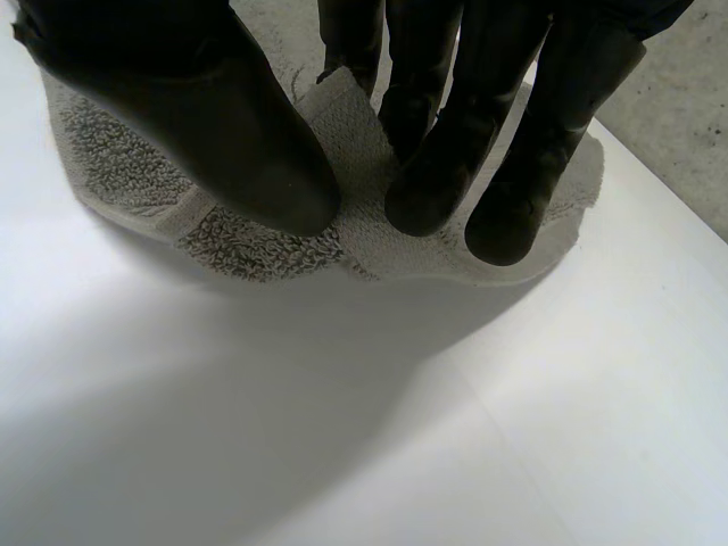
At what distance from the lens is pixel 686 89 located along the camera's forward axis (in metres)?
0.543

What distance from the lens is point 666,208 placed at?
0.508 meters

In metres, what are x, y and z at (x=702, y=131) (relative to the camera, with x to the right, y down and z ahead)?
(0.416, -0.168, 0.539)

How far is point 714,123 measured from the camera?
0.529m

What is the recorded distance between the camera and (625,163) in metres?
0.544

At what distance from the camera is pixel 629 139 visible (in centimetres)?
59.6

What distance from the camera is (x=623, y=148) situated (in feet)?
1.919

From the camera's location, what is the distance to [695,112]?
1.774 ft

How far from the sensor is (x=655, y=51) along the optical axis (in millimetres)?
559

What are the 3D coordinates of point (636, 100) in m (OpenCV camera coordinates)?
(0.363, -0.222, 0.583)
